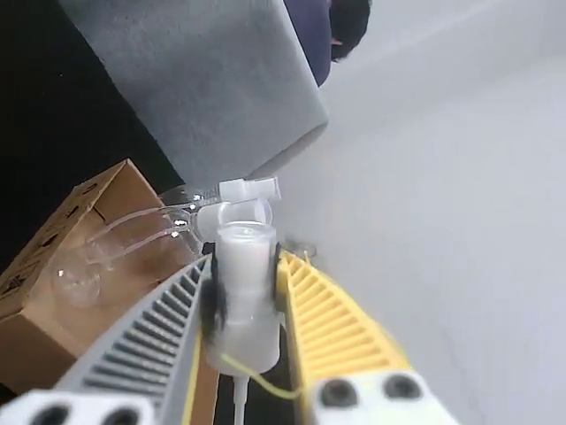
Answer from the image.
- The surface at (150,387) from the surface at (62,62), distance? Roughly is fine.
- 39 cm or so.
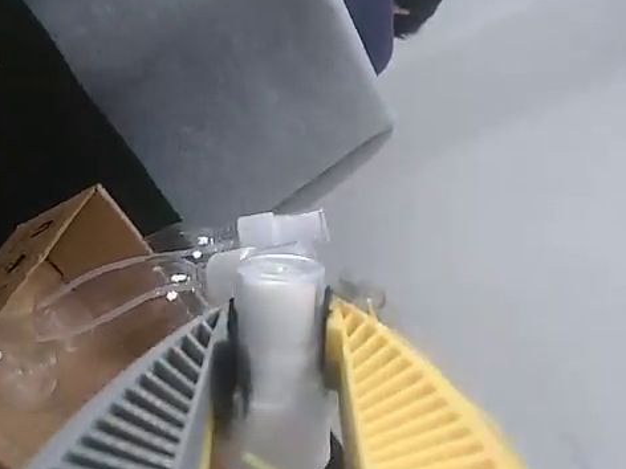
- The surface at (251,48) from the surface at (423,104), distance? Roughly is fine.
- 85 cm or so.
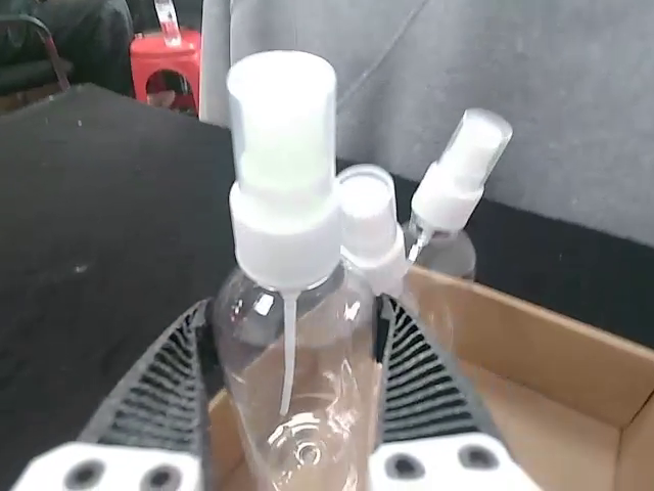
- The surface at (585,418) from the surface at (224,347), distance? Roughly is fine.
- 20 cm or so.
